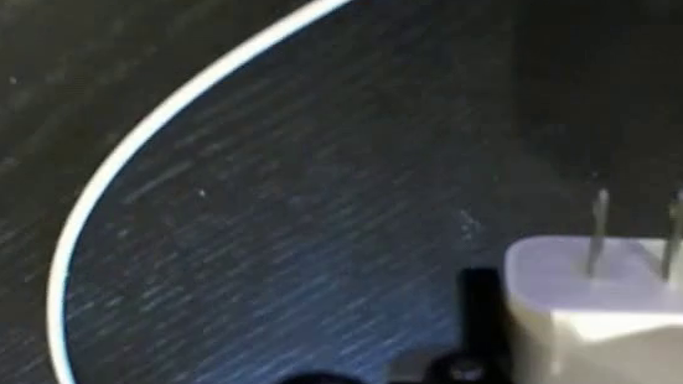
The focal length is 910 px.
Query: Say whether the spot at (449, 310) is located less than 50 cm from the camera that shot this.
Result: yep
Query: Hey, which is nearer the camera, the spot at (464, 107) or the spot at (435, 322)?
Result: the spot at (464, 107)
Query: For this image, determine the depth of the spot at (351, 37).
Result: 20.1 cm
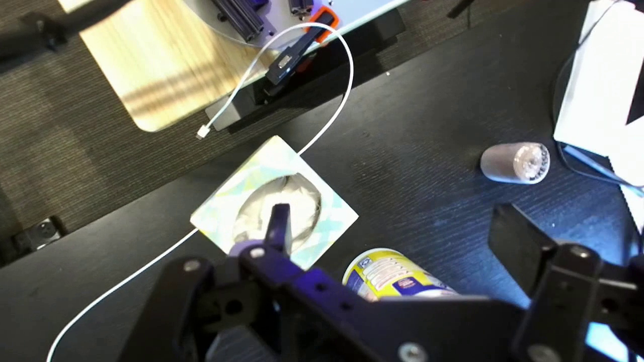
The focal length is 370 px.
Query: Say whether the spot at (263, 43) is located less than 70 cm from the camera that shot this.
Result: yep
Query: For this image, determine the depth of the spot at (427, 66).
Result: 50.0 cm
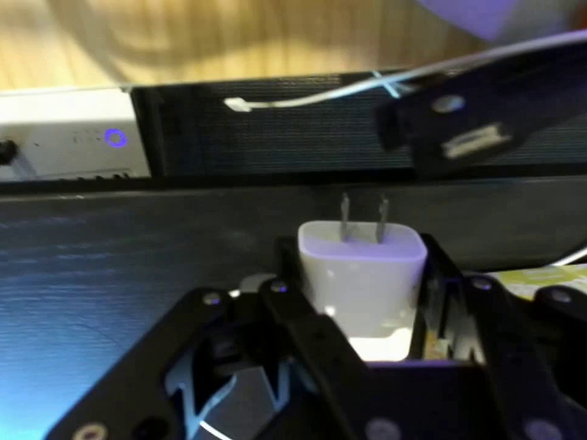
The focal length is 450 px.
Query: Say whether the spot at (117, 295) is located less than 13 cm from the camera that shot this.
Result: nope
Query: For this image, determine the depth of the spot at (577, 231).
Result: 24.4 cm
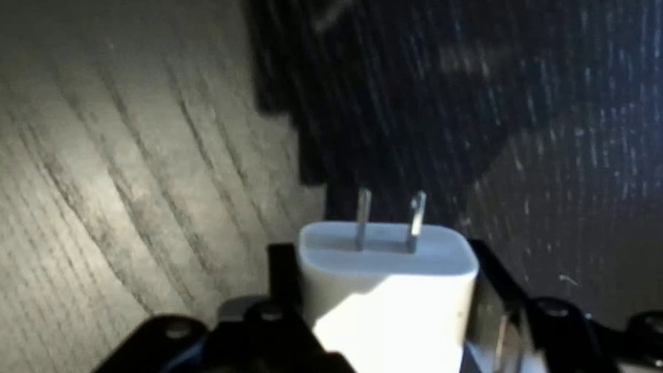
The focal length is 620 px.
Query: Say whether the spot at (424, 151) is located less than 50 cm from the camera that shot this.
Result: yep
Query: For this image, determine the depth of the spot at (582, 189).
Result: 22.2 cm
